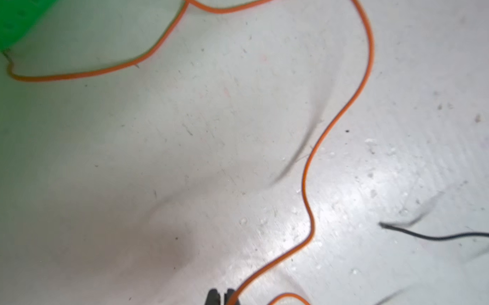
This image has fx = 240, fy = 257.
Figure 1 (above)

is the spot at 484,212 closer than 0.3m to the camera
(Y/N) Y.
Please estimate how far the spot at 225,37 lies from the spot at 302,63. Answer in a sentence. The vector from the spot at 225,37 to the spot at 302,63 has a length of 0.039m.
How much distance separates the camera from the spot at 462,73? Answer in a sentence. From the look of it, the spot at 462,73 is 0.130m from the camera.
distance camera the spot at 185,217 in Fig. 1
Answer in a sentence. The z-distance from the camera to the spot at 185,217 in Fig. 1 is 0.119m.
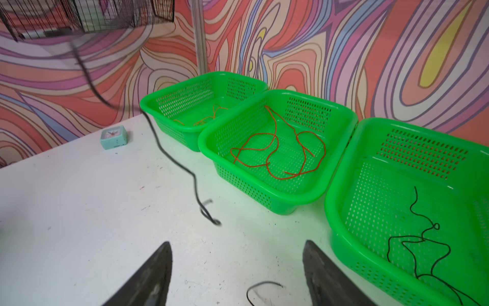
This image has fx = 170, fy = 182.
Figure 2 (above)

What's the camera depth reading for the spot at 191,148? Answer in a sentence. In camera coordinates, the spot at 191,148 has a depth of 0.479m.
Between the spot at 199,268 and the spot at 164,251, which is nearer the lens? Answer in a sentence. Comparing the spot at 164,251 and the spot at 199,268, the smaller distance from the camera belongs to the spot at 164,251.
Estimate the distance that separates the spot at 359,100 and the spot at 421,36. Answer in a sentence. The actual distance between the spot at 359,100 and the spot at 421,36 is close to 0.152m.
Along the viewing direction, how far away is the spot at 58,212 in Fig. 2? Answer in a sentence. The spot at 58,212 in Fig. 2 appears at a camera distance of 0.347m.
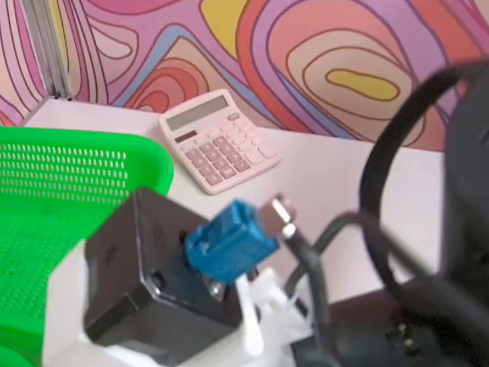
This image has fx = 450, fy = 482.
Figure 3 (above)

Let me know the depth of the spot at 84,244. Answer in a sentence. The camera sees the spot at 84,244 at a depth of 0.113m.
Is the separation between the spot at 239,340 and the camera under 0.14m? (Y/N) Y.
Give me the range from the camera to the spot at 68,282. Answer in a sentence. The camera's distance to the spot at 68,282 comes out to 0.109m.
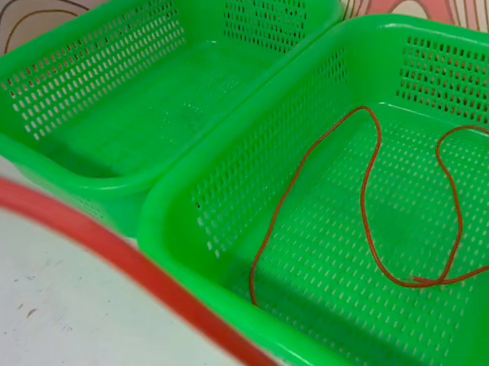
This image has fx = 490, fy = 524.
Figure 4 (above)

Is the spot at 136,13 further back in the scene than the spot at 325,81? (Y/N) Y.
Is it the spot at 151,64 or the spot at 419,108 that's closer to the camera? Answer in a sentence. Of the spot at 151,64 and the spot at 419,108, the camera is closer to the spot at 419,108.
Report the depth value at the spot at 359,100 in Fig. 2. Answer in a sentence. The distance between the lens and the spot at 359,100 in Fig. 2 is 0.464m.
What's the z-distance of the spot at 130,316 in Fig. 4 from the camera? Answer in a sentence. Seen from the camera, the spot at 130,316 in Fig. 4 lies at a depth of 0.414m.
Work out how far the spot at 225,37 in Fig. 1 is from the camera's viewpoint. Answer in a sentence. The estimated depth of the spot at 225,37 in Fig. 1 from the camera is 0.115m.
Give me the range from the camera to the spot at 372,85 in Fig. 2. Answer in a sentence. Measured from the camera, the spot at 372,85 in Fig. 2 is 0.434m away.
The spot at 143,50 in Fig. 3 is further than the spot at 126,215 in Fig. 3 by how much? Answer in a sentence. The distance from the camera to the spot at 143,50 in Fig. 3 exceeds that to the spot at 126,215 in Fig. 3 by 0.644m.
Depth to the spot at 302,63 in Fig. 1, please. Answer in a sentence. The spot at 302,63 in Fig. 1 is at a depth of 0.120m.
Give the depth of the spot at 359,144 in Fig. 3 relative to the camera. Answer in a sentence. The spot at 359,144 in Fig. 3 is at a depth of 0.678m.
